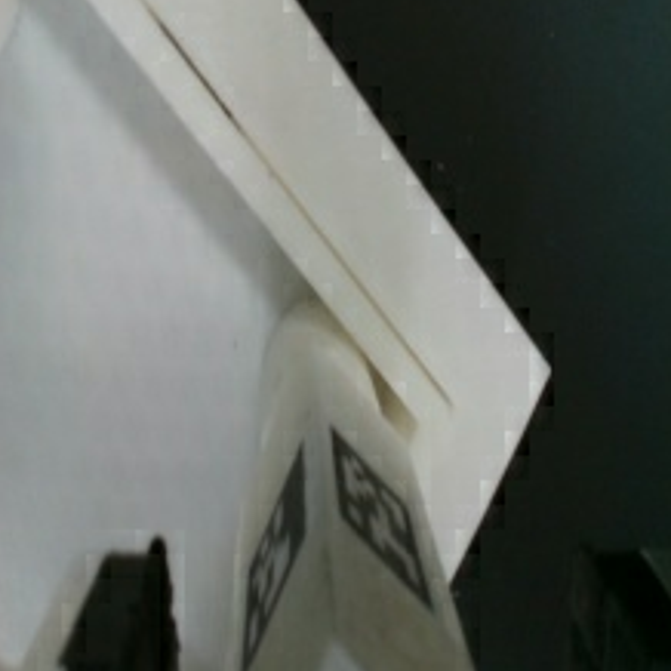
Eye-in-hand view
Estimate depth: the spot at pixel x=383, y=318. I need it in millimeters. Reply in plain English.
From the viewpoint of this photo, the spot at pixel x=383, y=318 is 128 mm away.

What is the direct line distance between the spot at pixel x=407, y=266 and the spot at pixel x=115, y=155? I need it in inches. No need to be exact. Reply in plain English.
Straight-line distance, the spot at pixel x=407, y=266 to the spot at pixel x=115, y=155: 3 in.

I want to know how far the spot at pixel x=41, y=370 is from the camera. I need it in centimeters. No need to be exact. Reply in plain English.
In this image, the depth of the spot at pixel x=41, y=370 is roughly 15 cm.

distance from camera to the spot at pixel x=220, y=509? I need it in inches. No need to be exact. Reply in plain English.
The estimated depth of the spot at pixel x=220, y=509 from the camera is 6 in.

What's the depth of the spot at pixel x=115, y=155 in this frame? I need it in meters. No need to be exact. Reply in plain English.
Looking through the camera, the spot at pixel x=115, y=155 is about 0.14 m away.

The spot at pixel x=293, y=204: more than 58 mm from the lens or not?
yes

